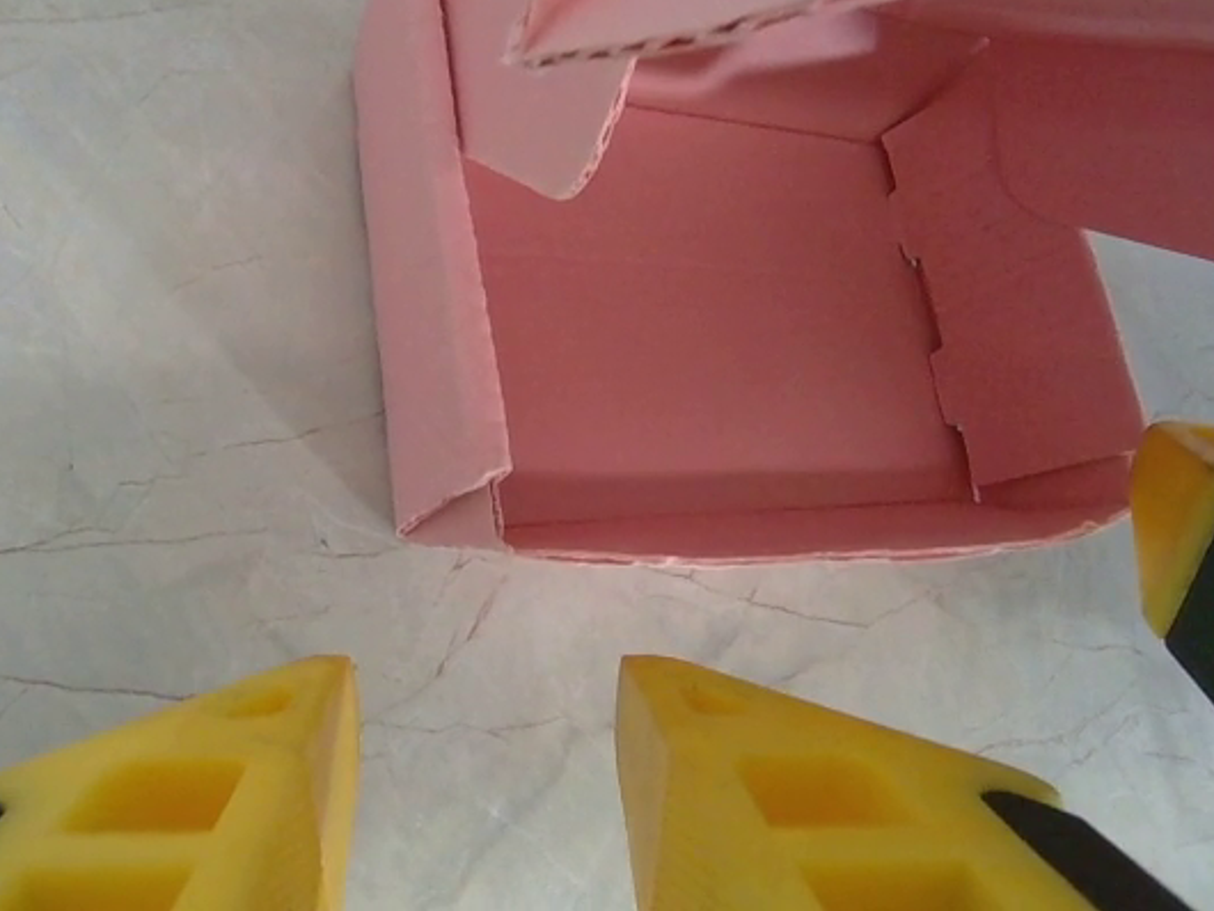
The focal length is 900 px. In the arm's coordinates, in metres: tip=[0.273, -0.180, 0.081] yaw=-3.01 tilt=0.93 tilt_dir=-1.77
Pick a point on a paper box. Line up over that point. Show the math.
Paper box: pixel (750, 136)
Going straight down, the gripper lands at: (332, 726)
Gap right in the picture ≈ 0.096 m
Gap up in the picture ≈ 0.139 m
Picture right, in the arm's axes = (cos(yaw), sin(yaw)) = (cos(-3.01), sin(-3.01)) = (-0.991, -0.131)
Picture up, in the arm's axes = (-sin(yaw), cos(yaw)) = (0.131, -0.991)
Move = gap right · picture right + gap up · picture up = 0.096 · (-0.991, -0.131) + 0.139 · (0.131, -0.991) = (-0.077, -0.150) m
Goal = tip + move = (0.273, -0.180) + (-0.077, -0.150) = (0.196, -0.330) m
Length of the move = √((-0.077)² + (-0.150)²) = 0.169 m
Lined up already (within 0.02 m)? 0.169 ≥ 0.02, so no
